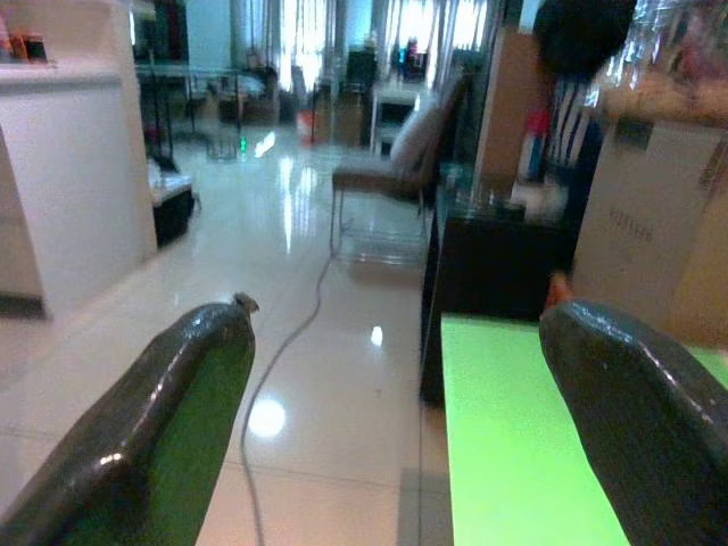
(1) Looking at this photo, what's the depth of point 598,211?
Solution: approximately 81.6 centimetres
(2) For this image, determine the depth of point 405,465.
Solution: approximately 104.1 centimetres
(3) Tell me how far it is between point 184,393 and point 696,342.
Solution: approximately 73.6 centimetres
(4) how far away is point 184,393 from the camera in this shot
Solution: approximately 6.8 centimetres
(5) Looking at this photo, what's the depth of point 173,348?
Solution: approximately 7.5 centimetres
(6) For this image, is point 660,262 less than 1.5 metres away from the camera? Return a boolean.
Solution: true
